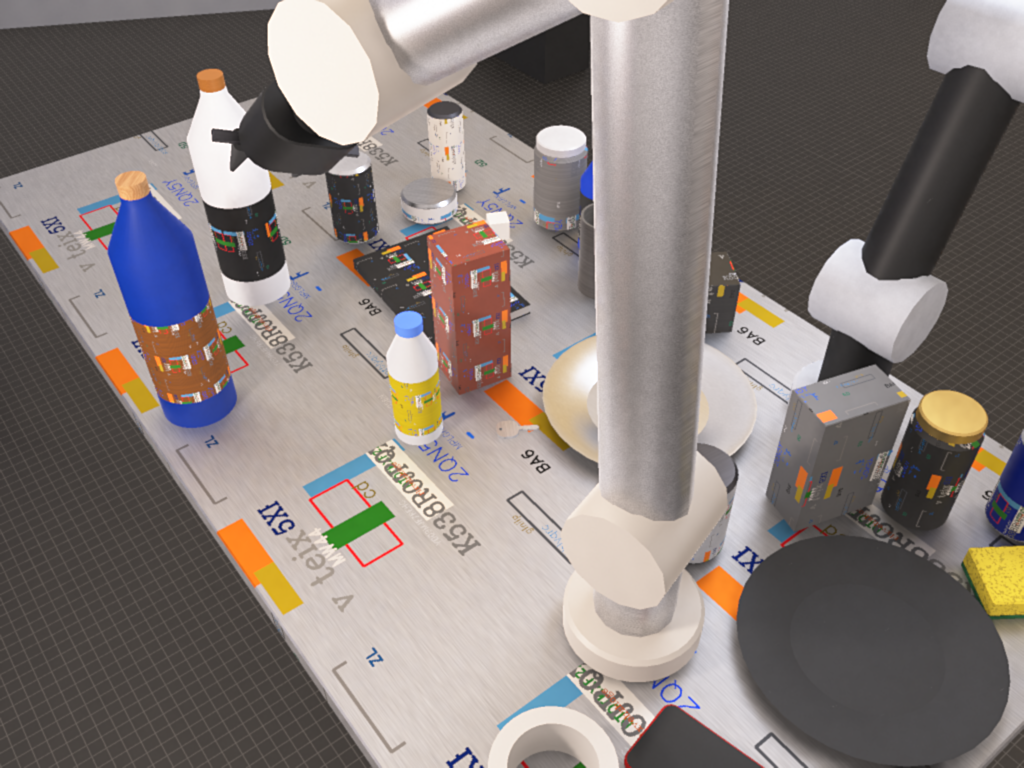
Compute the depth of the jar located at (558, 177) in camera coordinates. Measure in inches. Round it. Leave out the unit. 54
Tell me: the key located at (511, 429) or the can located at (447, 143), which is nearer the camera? key
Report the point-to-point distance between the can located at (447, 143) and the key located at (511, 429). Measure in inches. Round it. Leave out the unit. 21
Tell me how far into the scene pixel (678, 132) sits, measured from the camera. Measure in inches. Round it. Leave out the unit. 23
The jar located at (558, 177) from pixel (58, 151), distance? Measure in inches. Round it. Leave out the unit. 94
